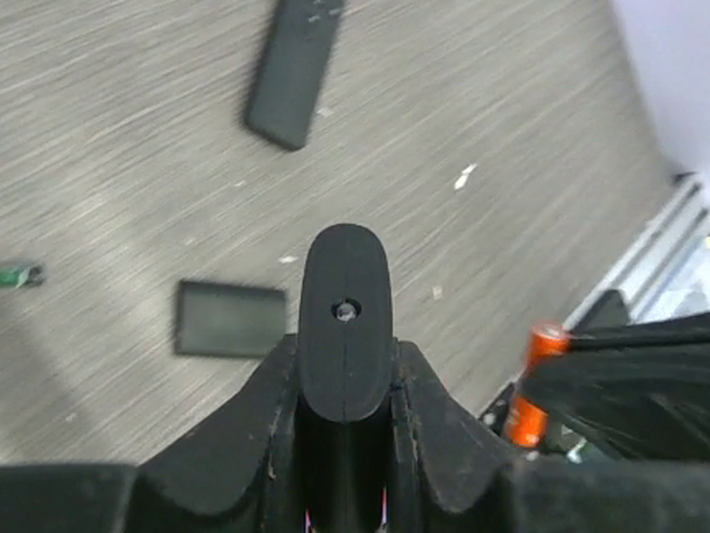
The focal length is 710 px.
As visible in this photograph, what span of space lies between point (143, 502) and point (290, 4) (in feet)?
1.334

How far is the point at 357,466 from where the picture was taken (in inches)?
4.09

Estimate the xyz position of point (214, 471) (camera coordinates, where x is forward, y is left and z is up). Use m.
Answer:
(0.077, 0.015, -0.022)

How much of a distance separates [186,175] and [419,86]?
0.634 feet

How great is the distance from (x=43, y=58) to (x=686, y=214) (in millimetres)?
627

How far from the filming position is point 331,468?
10.5 centimetres

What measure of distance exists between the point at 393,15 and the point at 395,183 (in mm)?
115

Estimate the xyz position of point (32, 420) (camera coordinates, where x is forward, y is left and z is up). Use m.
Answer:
(0.317, 0.145, -0.069)

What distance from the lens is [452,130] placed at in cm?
50.9

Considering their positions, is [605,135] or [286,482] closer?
[286,482]

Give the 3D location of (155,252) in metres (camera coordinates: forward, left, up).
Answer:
(0.360, 0.101, 0.007)

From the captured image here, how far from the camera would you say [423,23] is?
497 mm

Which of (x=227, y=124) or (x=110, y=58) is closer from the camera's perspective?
(x=110, y=58)

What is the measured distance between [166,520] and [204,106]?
0.363 m

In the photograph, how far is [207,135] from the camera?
0.383 meters

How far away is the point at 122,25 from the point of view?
356 millimetres

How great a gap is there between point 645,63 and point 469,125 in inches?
11.13

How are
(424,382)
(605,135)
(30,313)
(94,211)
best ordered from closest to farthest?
(424,382)
(30,313)
(94,211)
(605,135)

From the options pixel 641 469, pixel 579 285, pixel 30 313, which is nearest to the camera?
pixel 641 469

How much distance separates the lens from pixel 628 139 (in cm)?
66.9

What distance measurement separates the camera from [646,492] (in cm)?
3.3

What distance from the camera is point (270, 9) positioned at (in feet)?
1.358

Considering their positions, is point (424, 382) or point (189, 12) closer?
point (424, 382)
